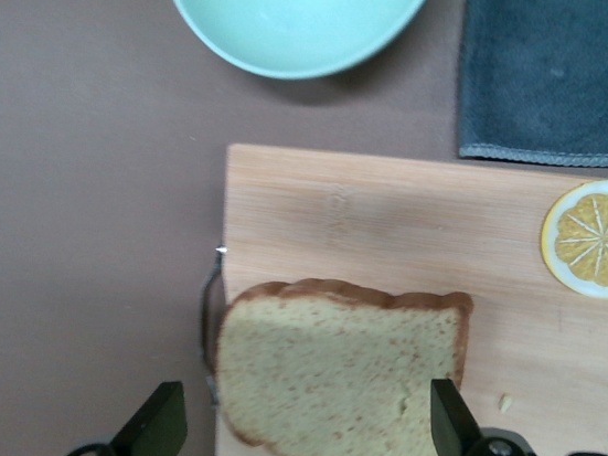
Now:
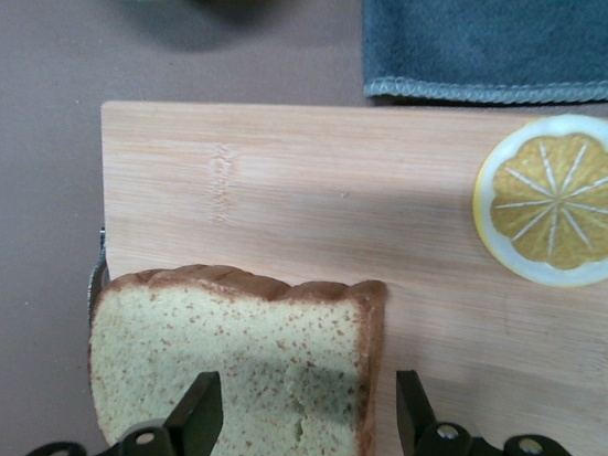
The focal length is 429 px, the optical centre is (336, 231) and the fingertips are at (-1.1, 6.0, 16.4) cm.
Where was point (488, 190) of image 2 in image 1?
[553, 229]
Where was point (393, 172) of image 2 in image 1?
[480, 213]
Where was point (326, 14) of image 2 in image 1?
[424, 87]
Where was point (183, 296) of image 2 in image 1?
[310, 305]
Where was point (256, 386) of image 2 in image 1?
[369, 374]
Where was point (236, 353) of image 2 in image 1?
[354, 349]
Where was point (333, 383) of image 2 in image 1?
[434, 369]
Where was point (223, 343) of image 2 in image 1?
[343, 341]
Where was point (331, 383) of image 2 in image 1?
[432, 370]
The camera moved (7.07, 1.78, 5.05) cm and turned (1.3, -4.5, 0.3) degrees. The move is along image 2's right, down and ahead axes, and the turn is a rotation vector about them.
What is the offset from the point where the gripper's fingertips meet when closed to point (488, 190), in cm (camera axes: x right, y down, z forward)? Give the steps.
In image 1: (553, 229)
Lens distortion: small
Corrected for the turn = (553, 229) rotated by (-1.3, 4.5, -0.3) degrees = (597, 238)
Shift in x = 597 - 488 = 109 px
Pixels from centre = 597 - 336 = 261 px
Depth = (focal length · move right - pixels from centre · move ahead) / shift = (429 · 7.07 - 261 · 5.05) / 109 = (3033.03 - 1318.05) / 109 = 1714.98 / 109 = 15.7 cm
Right of the camera = (x - centre x) · depth / focal length = (488 - 336) · 15.7 / 429 = 5.6 cm
Down from the camera = (y - centre y) · depth / focal length = (190 - 231) · 15.7 / 429 = -1.5 cm
Offset = (right, down, depth) - fingertips = (5.6, -1.5, 15.7) - (-1.1, 6.0, 16.4) = (6.7, -7.5, -0.7) cm
Is that point where the fingertips would close? no
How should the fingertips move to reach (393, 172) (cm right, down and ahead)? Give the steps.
In image 1: (480, 213)
Lens distortion: small
Corrected for the turn = (480, 213) rotated by (-1.3, 4.5, -0.3) degrees = (518, 221)
Shift in x = 518 - 393 = 125 px
Pixels from centre = 518 - 336 = 182 px
Depth = (focal length · move right - pixels from centre · move ahead) / shift = (429 · 7.07 - 182 · 5.05) / 125 = (3033.03 - 919.1) / 125 = 2113.93 / 125 = 16.9 cm
Right of the camera = (x - centre x) · depth / focal length = (393 - 336) · 16.9 / 429 = 2.2 cm
Down from the camera = (y - centre y) · depth / focal length = (172 - 231) · 16.9 / 429 = -2.3 cm
Offset = (right, down, depth) - fingertips = (2.2, -2.3, 16.9) - (-1.1, 6.0, 16.4) = (3.3, -8.3, 0.5) cm
Is that point where the fingertips would close? no
